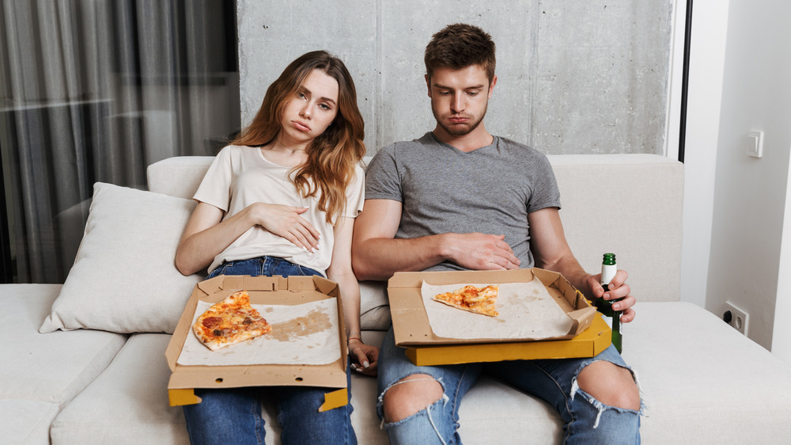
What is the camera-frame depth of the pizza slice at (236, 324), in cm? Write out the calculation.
Edge pixels: (199, 341), (256, 309)
Actual size across the view ~ 13.8 cm
Size in pixels = sqrt((256 - 199)**2 + (341 - 309)**2) = 65 px
Focal length ~ 620 px
Depth = focal length * actual size / size in pixels = 620 * 13.8 / 65 = 131.6 cm
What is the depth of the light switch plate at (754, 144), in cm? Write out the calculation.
Edge pixels: (755, 130), (753, 157)
Actual size across the view ~ 10.0 cm
Size in pixels = sqrt((755 - 753)**2 + (157 - 130)**2) = 27 px
Depth = focal length * actual size / size in pixels = 620 * 10.0 / 27 = 229.6 cm
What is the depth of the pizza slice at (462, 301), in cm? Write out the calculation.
Edge pixels: (433, 299), (496, 299)
Actual size across the view ~ 14.5 cm
Size in pixels = 496 - 433 = 63 px
Depth = focal length * actual size / size in pixels = 620 * 14.5 / 63 = 142.7 cm
